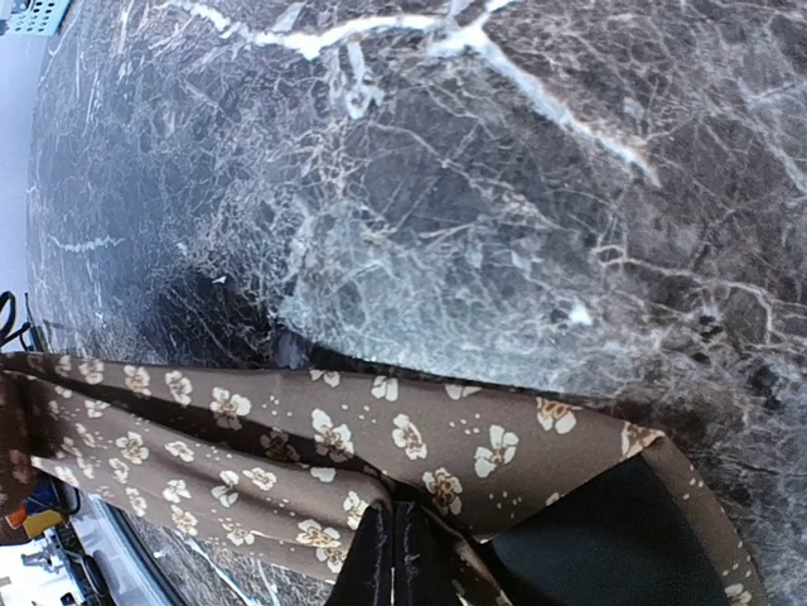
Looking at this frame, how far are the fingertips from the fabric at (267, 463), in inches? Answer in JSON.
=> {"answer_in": 1.5}
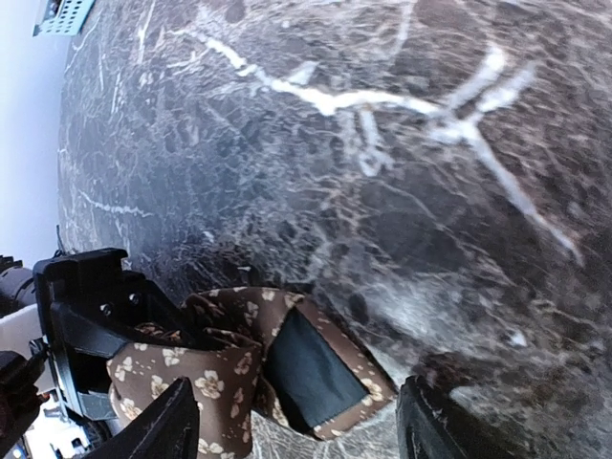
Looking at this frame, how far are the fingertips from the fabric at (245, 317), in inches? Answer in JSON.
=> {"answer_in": 2.0}
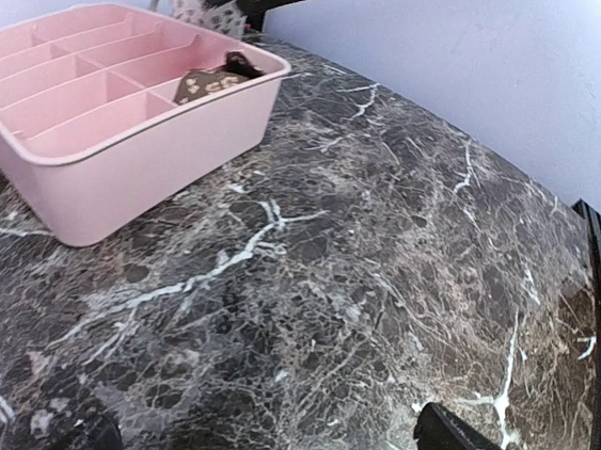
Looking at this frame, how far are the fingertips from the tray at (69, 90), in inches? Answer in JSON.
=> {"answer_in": 11.4}
